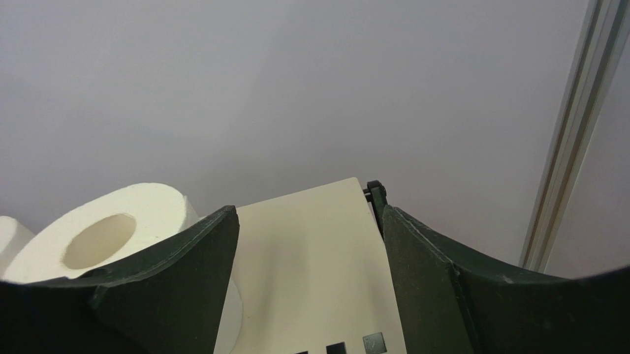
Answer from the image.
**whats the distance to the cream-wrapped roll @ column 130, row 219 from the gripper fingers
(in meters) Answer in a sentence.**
The cream-wrapped roll @ column 130, row 219 is 0.114 m away.

